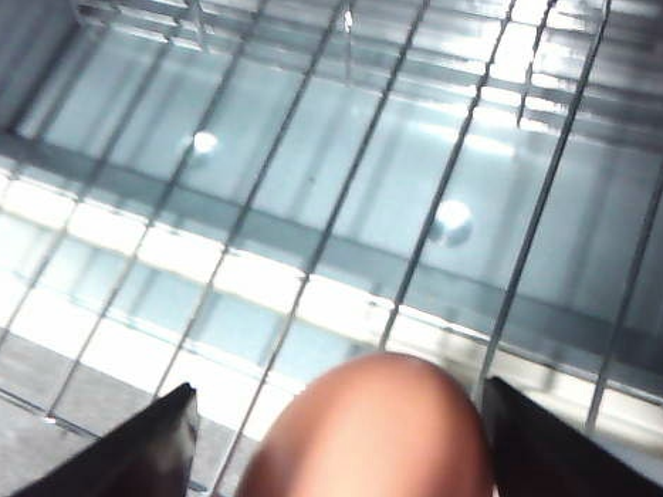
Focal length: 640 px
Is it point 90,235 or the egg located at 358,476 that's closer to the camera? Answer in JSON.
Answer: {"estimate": "egg located at 358,476"}
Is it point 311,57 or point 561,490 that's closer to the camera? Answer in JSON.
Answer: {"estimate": "point 561,490"}
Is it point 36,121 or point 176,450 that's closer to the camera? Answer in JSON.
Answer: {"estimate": "point 176,450"}
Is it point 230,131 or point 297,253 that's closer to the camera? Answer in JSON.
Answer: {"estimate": "point 297,253"}
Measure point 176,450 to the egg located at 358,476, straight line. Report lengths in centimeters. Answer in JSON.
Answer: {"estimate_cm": 3.2}
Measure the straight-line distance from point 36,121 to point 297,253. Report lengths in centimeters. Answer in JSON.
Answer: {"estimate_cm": 13.5}
